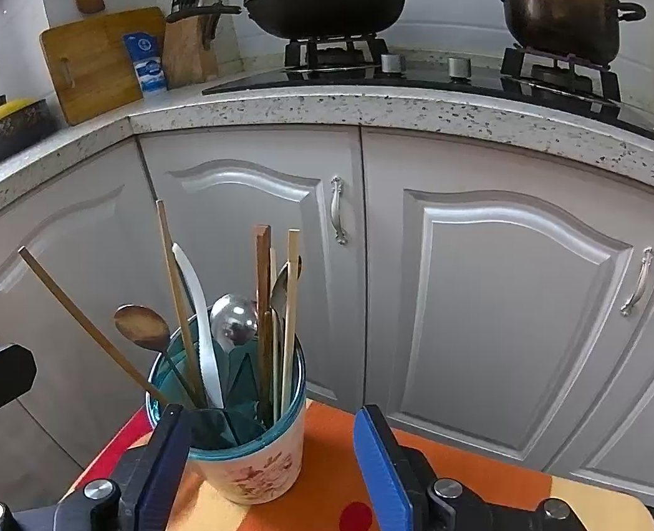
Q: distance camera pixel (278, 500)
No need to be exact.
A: Pixel (278, 500) sits about 29 centimetres away.
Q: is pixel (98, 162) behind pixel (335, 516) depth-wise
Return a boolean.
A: True
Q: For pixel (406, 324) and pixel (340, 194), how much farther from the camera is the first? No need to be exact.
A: Pixel (406, 324) sits 8 centimetres further back.
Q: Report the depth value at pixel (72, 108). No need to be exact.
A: The depth is 74 centimetres.
